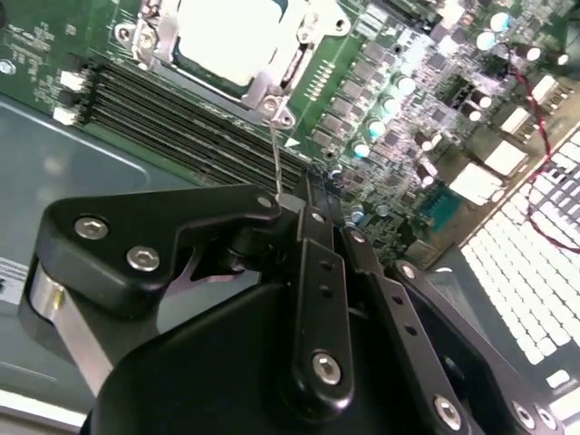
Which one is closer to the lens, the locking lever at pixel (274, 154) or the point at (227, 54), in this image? the point at (227, 54)
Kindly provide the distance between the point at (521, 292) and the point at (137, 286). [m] 0.160 m
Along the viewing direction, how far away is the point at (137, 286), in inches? 2.6 in
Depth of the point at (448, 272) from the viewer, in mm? 199 mm
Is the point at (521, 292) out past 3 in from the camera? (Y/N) Y
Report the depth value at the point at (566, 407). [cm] 12.3 cm
